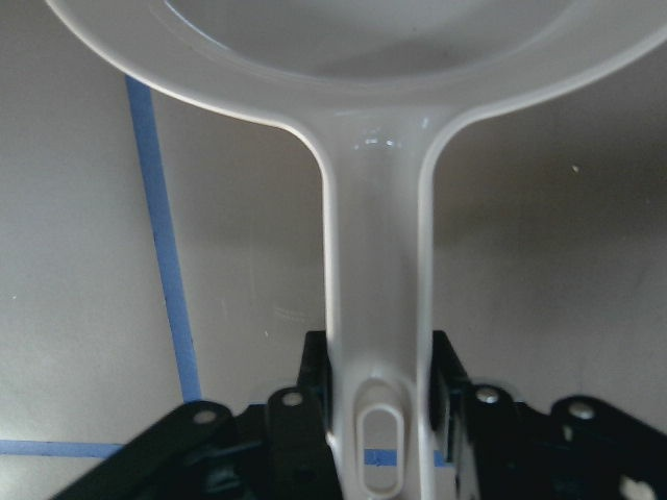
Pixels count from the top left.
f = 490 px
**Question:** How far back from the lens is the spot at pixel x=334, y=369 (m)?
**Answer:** 0.151 m.

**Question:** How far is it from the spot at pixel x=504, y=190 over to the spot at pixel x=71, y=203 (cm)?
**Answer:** 18.8 cm.

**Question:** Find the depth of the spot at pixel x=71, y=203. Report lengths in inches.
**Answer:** 8.5 in.

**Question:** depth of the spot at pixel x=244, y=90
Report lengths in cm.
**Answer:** 15.2 cm.

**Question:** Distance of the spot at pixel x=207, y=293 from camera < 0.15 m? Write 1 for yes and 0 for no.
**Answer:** 0

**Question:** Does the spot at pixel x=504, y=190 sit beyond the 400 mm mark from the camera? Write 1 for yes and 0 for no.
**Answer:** 0

